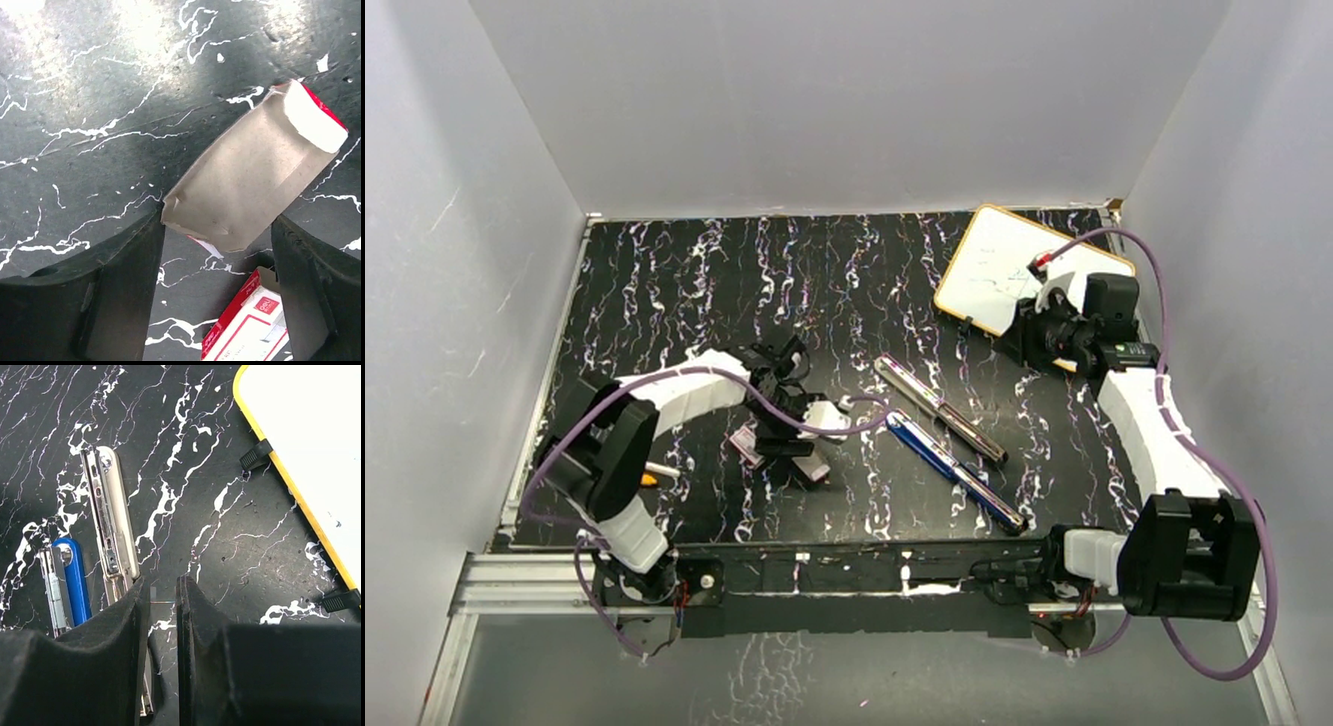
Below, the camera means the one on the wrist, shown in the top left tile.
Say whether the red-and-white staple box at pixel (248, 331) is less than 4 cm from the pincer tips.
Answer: no
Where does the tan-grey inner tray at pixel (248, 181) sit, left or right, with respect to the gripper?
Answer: right
